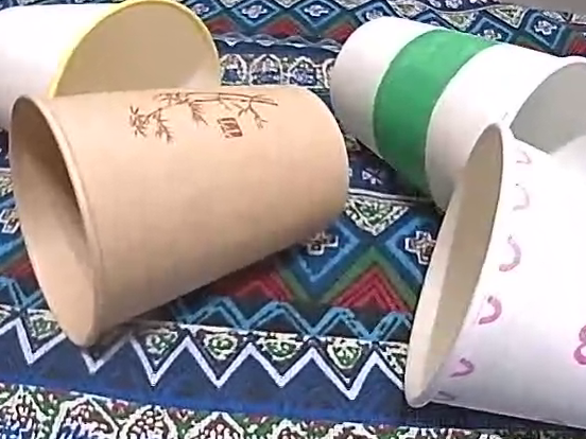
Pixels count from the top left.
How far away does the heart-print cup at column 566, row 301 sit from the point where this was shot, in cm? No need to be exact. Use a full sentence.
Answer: From where the picture was taken, the heart-print cup at column 566, row 301 is about 12 centimeters away.
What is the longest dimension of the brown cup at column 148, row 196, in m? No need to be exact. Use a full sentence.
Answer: Measured end to end, the brown cup at column 148, row 196 is approximately 0.10 meters.
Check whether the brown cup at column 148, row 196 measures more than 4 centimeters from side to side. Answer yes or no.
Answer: yes
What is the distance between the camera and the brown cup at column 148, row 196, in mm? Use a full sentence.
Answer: The camera is separated from the brown cup at column 148, row 196 by 154 millimeters.
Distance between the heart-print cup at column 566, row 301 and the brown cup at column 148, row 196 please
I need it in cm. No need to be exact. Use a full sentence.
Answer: The direct distance between the heart-print cup at column 566, row 301 and the brown cup at column 148, row 196 works out to 10 centimeters.
